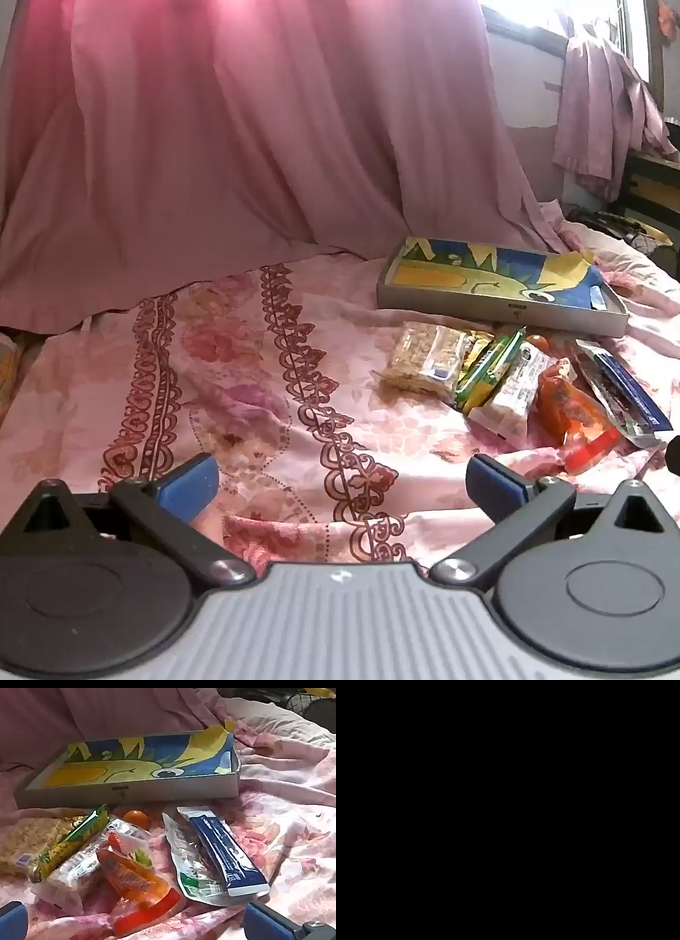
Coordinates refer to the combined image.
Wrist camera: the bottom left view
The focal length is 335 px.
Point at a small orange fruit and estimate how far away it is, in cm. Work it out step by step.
Position in the image: (136, 818)
Edge pixels: (124, 813), (150, 823)
Size in the image = √((150 - 124)² + (823 - 813)²) = 28 px
Physical size ≈ 3.9 cm
Depth = focal length · physical size / size in the image = 335 · 3.9 / 28 = 46.7 cm
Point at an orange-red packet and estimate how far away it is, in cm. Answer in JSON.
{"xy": [136, 887], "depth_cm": 33.1}
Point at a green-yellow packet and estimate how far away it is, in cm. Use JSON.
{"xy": [74, 845], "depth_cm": 37.9}
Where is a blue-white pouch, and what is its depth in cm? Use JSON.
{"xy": [217, 856], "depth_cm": 34.9}
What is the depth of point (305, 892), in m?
0.315
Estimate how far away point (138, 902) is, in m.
0.326
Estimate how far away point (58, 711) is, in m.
0.808
